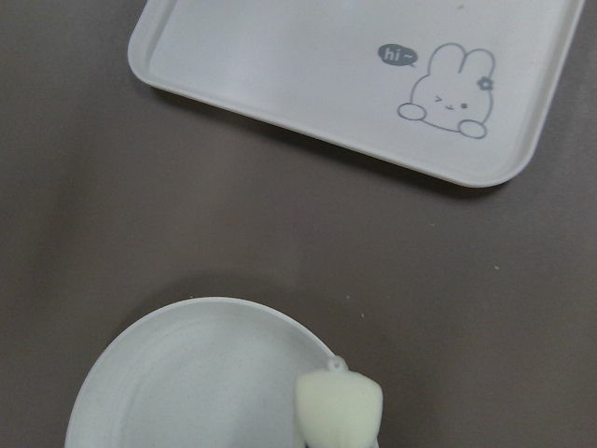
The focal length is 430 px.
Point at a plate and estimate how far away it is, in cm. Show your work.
Position in the image: (201, 372)
Edges: (90, 372), (304, 372)
Size in the image = 304 - 90 = 214 px
Physical size ≈ 13.5 cm
Distance from the camera = focal length × physical size / size in the image = 430 × 13.5 / 214 = 27.1 cm
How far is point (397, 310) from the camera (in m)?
0.269
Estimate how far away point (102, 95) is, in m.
0.345
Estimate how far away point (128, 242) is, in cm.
31.4
